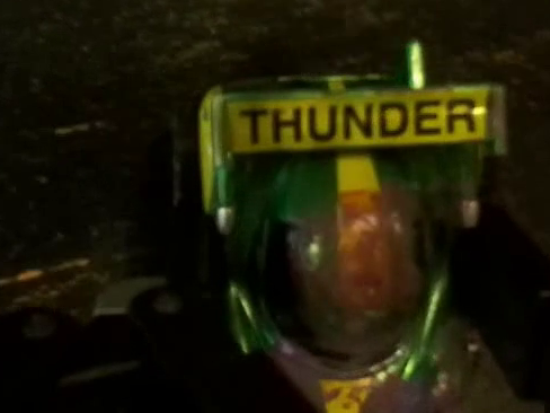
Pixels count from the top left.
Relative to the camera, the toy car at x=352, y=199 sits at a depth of 0.154 m.
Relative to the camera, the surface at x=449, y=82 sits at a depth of 0.207 m.
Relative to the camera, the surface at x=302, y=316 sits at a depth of 0.158 m.
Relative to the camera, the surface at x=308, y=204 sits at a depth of 0.155 m.
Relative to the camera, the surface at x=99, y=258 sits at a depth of 0.194 m.
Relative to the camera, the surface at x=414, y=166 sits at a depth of 0.158 m.
